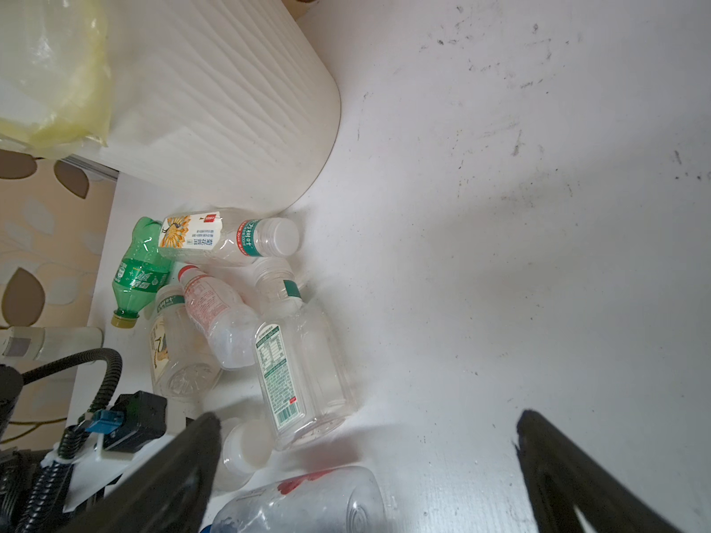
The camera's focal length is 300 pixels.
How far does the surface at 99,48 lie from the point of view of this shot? 185 mm
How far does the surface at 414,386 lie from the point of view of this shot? 242 mm
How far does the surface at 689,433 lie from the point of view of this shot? 154 mm
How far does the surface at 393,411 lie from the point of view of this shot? 247 mm
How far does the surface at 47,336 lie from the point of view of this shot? 524 mm
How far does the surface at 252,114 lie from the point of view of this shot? 277 mm
